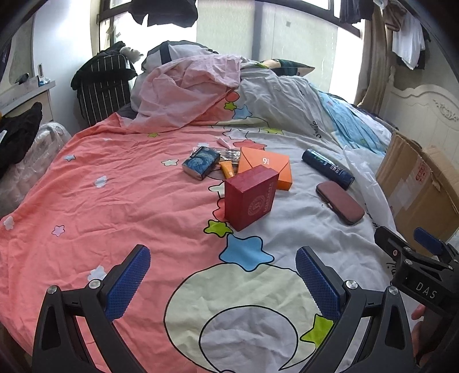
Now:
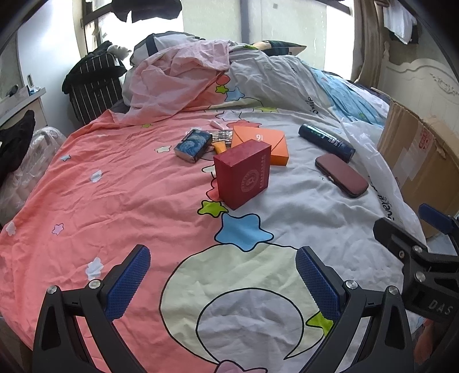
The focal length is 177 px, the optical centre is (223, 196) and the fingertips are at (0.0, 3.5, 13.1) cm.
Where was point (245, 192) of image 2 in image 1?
[250, 215]
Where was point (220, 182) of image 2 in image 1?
[228, 204]
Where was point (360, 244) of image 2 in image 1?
[353, 268]
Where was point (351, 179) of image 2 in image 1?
[349, 207]
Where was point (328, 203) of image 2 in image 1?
[326, 230]
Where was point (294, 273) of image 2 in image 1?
[291, 294]
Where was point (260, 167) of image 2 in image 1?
[267, 193]
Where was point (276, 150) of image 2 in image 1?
[281, 175]
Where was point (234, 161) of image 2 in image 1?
[245, 187]
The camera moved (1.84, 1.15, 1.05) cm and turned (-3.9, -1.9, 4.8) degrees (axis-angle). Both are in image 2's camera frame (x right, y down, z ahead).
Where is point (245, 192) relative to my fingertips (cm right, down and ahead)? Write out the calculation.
Match in image 1: (250, 215)
Lens distortion: too large to triangulate
Depth by eye ≈ 22.3 cm
Right of the camera = (x - centre x) · depth / focal length = (245 - 223) · 22.3 / 177 = 2.8 cm
Down from the camera = (y - centre y) · depth / focal length = (192 - 196) · 22.3 / 177 = -0.5 cm
From the fingertips = (right, down, depth) - fingertips = (2.8, -0.5, 22.3) - (0.0, 3.5, 13.1) = (2.8, -4.0, 9.2) cm
Between the fingers? no
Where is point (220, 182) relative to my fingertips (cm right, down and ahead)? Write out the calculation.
Match in image 1: (228, 204)
Lens distortion: small
With the camera's turn undone = (228, 204) rotated by (3.9, 1.9, -4.8) degrees = (234, 191)
Shift in x = 234 - 220 = 14 px
Pixels from centre = 234 - 223 = 11 px
Depth = (focal length · move right - pixels from centre · move ahead) / shift = (177 · 1.84 - 11 · 1.05) / 14 = (325.68 - 11.55) / 14 = 314.13 / 14 = 22.4 cm
Right of the camera = (x - centre x) · depth / focal length = (220 - 223) · 22.4 / 177 = -0.4 cm
Down from the camera = (y - centre y) · depth / focal length = (182 - 196) · 22.4 / 177 = -1.8 cm
From the fingertips = (right, down, depth) - fingertips = (-0.4, -1.8, 22.4) - (0.0, 3.5, 13.1) = (-0.4, -5.3, 9.3) cm
Between the fingers? no
